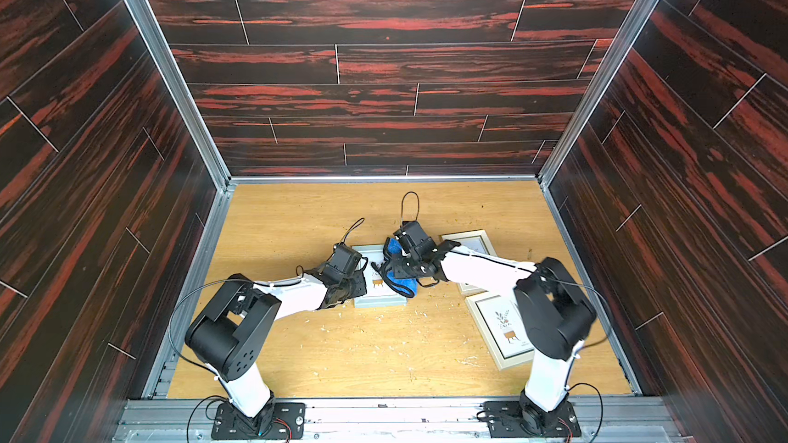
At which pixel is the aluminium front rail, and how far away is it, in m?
(146, 429), 0.743 m
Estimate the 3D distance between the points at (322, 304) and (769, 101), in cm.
85.0
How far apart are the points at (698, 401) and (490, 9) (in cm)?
96.3
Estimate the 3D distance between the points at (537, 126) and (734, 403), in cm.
79.4
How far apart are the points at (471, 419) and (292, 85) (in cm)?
97.0
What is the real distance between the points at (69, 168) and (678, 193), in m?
1.222
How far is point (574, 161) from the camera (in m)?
1.091
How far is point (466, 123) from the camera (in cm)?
107.5
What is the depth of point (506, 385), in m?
0.801
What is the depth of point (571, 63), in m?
0.917
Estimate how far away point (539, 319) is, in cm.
48.6
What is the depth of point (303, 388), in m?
0.801
